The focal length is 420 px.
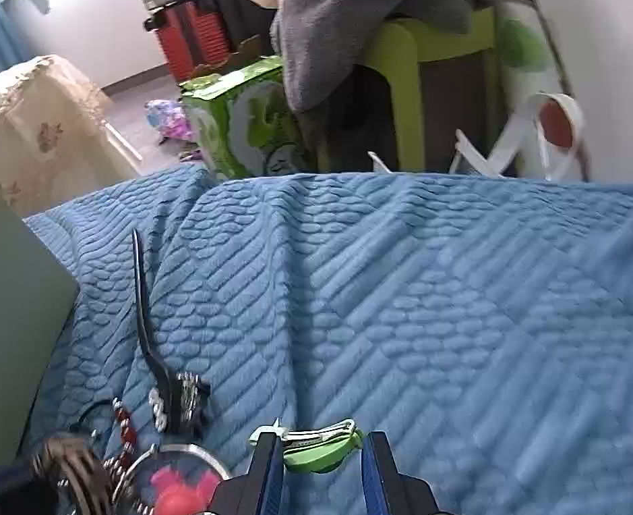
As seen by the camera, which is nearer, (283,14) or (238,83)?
(283,14)

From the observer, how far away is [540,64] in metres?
0.514

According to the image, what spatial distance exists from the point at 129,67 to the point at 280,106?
1805 mm

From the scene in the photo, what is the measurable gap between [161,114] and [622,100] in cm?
125.7

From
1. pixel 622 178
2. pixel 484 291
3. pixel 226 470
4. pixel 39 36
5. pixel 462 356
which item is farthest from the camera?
pixel 39 36

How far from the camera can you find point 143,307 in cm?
22.5

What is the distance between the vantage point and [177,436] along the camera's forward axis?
6.69 inches

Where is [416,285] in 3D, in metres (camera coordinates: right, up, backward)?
(0.052, -0.013, -0.211)

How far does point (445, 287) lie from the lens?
208 mm

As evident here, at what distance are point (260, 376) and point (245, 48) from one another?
2.316ft

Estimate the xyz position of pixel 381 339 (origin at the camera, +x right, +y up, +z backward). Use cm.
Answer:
(3.1, -3.8, -19.2)

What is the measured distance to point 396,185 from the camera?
0.269m

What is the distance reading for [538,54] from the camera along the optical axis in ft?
1.691

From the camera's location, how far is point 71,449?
0.317 feet

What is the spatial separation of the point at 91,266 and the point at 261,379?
168mm

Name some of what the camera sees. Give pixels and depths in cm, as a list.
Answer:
- quilt [523, 360]: 17.2 cm
- pink ornament [179, 495]: 13.9 cm
- small green hair clip [321, 451]: 11.5 cm

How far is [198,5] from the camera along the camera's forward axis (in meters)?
1.224

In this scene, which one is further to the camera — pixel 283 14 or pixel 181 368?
pixel 283 14
